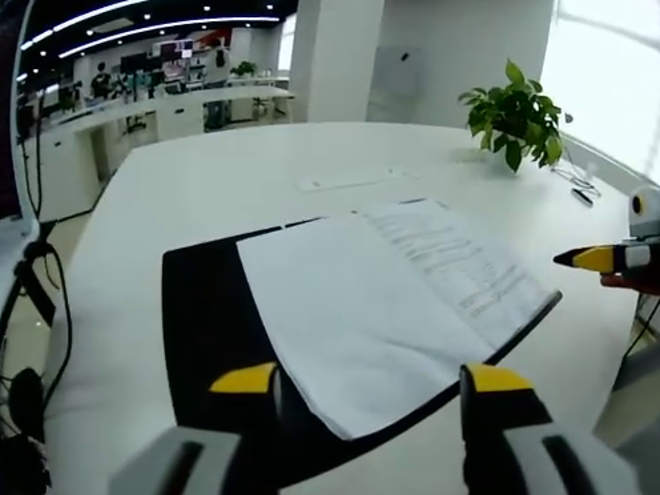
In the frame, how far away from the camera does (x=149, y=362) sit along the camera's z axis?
21.9cm

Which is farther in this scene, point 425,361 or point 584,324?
point 584,324

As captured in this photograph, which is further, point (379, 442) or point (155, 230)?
point (155, 230)

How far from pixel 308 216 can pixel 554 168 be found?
51.15 inches

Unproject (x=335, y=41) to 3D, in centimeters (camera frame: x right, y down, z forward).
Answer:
(-1.6, -204.8, 226.8)

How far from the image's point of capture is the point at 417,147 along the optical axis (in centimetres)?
88.4

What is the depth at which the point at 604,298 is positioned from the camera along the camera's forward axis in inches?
11.72

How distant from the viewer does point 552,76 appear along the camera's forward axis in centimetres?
148.0

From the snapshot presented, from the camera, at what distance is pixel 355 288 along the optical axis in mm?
316

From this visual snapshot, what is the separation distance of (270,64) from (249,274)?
25.919 ft

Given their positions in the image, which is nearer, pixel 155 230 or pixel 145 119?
pixel 155 230

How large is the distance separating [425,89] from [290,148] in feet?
8.958

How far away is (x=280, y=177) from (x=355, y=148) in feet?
1.047

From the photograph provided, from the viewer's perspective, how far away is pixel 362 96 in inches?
111.31

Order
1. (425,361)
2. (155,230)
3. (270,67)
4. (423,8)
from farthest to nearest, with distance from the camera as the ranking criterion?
(270,67) > (423,8) > (155,230) > (425,361)

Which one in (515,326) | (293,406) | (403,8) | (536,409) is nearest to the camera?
(536,409)

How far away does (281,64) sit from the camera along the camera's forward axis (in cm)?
579.8

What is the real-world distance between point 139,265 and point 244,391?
342 mm

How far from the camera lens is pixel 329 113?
9.081ft

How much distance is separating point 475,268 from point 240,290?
30.4cm

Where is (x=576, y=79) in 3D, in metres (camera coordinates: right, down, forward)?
(1.960, -1.402, 1.295)

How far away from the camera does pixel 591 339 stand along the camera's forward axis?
23.8cm

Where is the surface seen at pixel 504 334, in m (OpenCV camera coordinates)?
(0.186, 0.097, 0.251)
